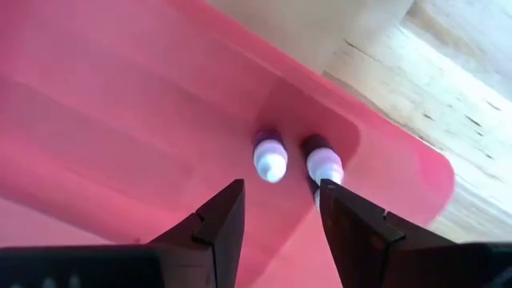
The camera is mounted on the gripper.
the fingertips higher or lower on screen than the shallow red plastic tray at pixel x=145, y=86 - Lower
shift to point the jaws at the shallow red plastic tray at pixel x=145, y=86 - Left: 7.8 centimetres, up: 3.4 centimetres
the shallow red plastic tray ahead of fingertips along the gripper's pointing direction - 5.9 centimetres
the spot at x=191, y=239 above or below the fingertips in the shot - Below
